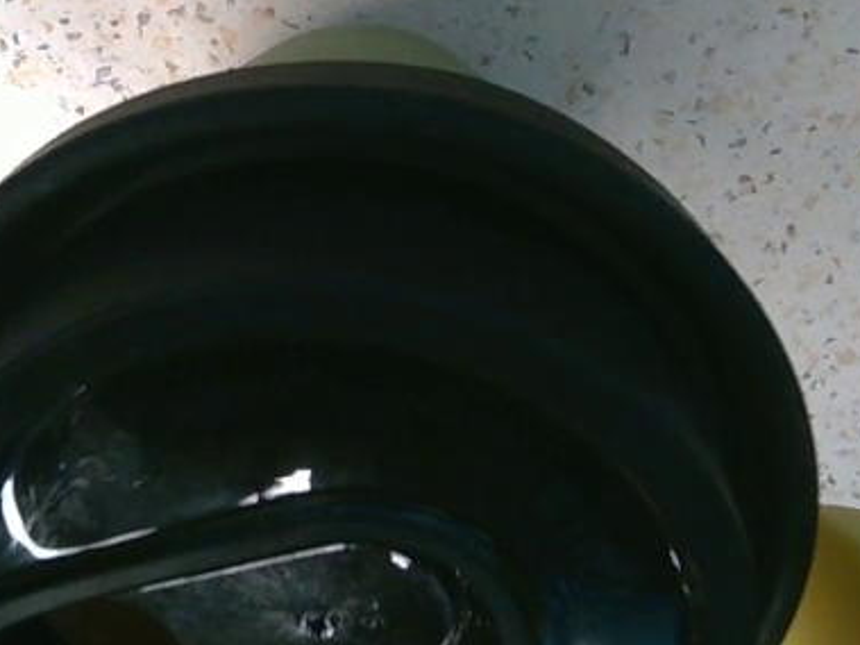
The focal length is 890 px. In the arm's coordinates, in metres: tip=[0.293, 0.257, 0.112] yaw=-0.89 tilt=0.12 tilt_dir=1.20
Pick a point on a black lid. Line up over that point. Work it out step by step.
Black lid: pixel (334, 350)
Going straight down, the gripper lands at: (327, 550)
Error right in the image: about 0.002 m
Error up in the image: about 0.032 m
Image right, in the arm's axes = (cos(yaw), sin(yaw)) = (cos(-0.89), sin(-0.89)) = (0.629, -0.777)
Image up, in the arm's axes = (-sin(yaw), cos(yaw)) = (0.777, 0.629)
Move = error right * image right + error up * image up = 0.002 * (0.629, -0.777) + 0.032 * (0.777, 0.629) = (0.026, 0.019) m
New position = tip + move = (0.293, 0.257) + (0.026, 0.019) = (0.319, 0.276) m
Length of the move = sqrt(0.026^2 + 0.019^2) = 0.032 m
Lined up before the move (within 0.02 m)? 0.032 >= 0.02, so no
